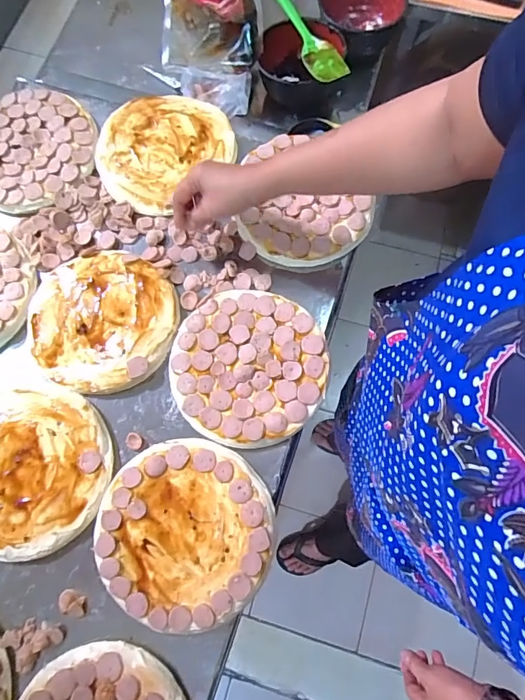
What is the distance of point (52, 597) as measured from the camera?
50.5cm

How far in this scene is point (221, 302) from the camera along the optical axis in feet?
1.882

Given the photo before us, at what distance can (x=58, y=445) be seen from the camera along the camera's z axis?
535 mm

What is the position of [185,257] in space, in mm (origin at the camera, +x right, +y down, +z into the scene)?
(-110, -131, 609)

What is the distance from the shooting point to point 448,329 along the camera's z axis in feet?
0.727

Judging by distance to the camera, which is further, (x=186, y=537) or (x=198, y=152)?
(x=198, y=152)

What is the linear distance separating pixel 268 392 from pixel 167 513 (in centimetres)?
18.6

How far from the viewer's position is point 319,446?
1288 millimetres

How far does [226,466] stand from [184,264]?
28.5 cm

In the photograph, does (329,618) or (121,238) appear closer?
(121,238)

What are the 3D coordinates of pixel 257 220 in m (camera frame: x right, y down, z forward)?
(-0.006, -0.180, 0.596)

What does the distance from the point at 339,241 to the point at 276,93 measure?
31.6 centimetres

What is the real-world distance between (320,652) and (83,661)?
0.933 metres

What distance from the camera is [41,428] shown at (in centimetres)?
54.1

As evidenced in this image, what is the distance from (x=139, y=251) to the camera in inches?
24.45

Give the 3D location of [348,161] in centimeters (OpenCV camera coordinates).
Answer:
(8.8, -19.4, 44.1)

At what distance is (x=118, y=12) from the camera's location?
0.837m

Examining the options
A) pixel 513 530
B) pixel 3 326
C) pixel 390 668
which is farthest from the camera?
pixel 390 668

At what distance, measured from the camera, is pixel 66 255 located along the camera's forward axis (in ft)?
2.019

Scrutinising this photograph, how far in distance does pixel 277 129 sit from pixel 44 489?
2.077 ft

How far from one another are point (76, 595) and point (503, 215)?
57.1 centimetres

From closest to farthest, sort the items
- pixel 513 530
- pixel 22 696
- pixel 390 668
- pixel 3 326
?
pixel 513 530
pixel 22 696
pixel 3 326
pixel 390 668

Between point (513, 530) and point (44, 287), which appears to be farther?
point (44, 287)
